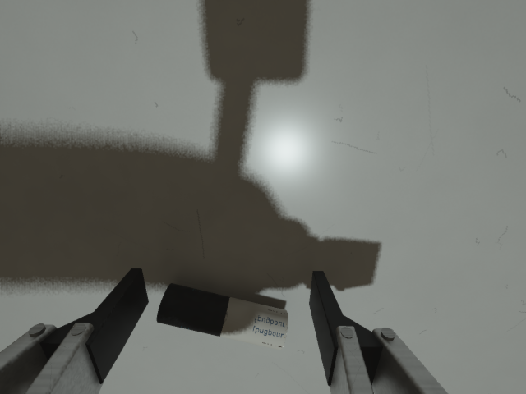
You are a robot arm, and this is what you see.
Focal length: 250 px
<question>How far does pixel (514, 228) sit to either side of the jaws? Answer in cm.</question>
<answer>Right 14.9 centimetres</answer>
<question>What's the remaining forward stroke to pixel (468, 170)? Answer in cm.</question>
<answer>Around 1.1 centimetres</answer>
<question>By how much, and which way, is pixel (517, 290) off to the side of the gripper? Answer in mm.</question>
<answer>Right 163 millimetres</answer>
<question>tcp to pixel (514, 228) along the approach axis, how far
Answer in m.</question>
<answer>Around 0.009 metres</answer>
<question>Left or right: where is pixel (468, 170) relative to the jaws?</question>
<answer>Right</answer>
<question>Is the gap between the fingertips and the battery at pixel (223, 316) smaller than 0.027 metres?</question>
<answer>Yes</answer>
